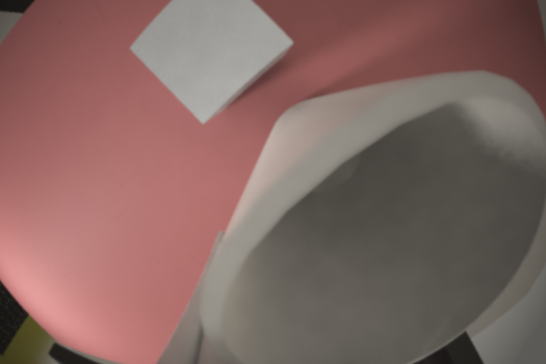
| left or right from the jaws to the cup | right |
| the spot at pixel (x=95, y=67) vertical alignment error from the gripper's centerline, hand camera (cm; count down as positive) | -9.6 |
| fingertip plane to the spot at pixel (x=95, y=67) (cm) | 3.4 |
